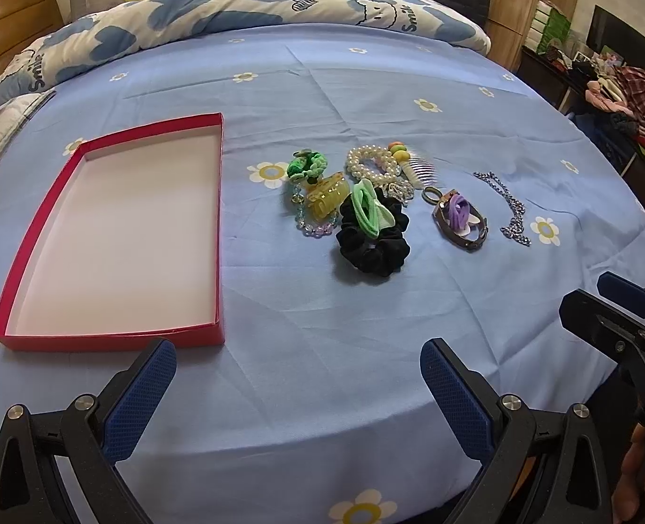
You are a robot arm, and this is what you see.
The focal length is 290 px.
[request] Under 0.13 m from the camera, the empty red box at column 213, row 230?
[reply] nope
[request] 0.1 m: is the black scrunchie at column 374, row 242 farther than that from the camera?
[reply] yep
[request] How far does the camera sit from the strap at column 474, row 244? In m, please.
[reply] 0.247 m
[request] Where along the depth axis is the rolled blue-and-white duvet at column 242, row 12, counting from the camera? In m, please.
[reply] 0.604 m
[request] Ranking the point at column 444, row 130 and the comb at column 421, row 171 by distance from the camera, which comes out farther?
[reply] the point at column 444, row 130
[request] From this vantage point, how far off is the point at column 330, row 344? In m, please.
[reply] 0.184 m
